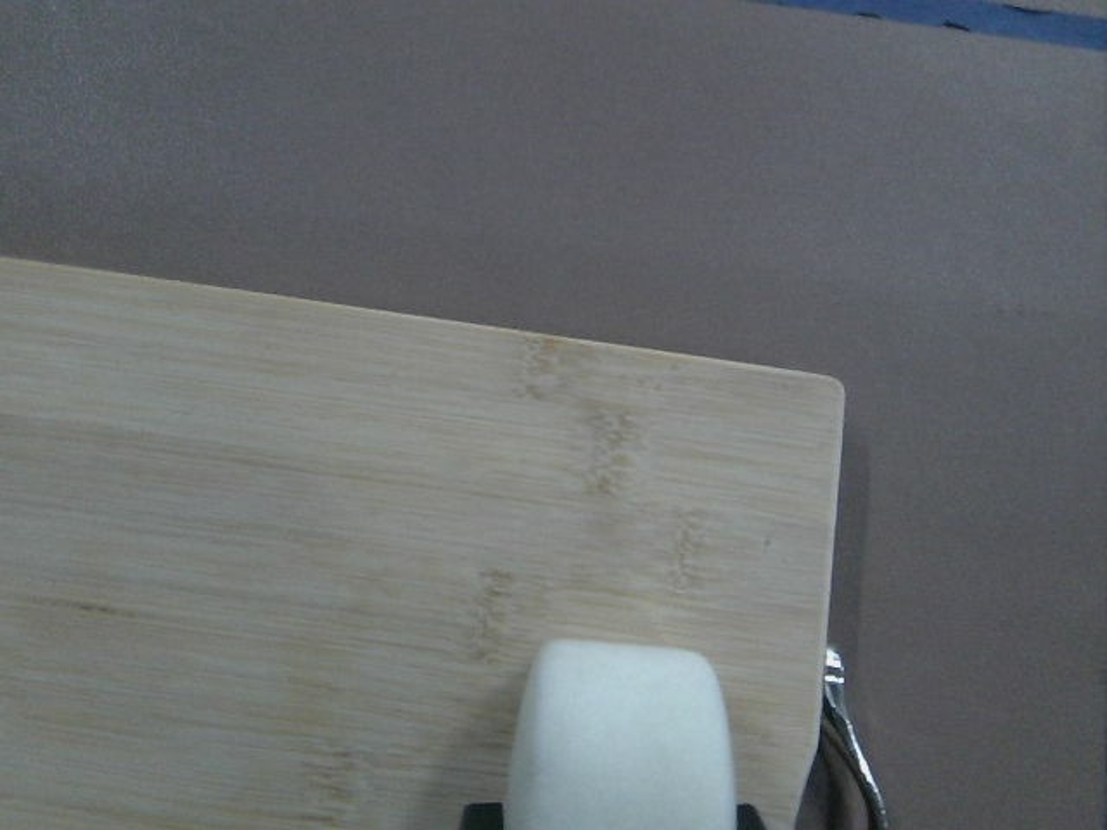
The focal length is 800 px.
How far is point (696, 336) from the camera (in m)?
0.20
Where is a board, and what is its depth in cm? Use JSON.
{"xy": [346, 519], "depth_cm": 17.3}
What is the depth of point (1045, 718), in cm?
18.5
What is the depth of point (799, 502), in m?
0.18
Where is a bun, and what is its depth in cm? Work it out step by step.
Pixel: (618, 734)
Edge pixels: (516, 734), (730, 734)
Span in the image = 730 - 516 = 214 px
Real span: about 3.8 cm
Distance from the camera = focal length * real span / span in the image = 800 * 3.8 / 214 = 14.2 cm
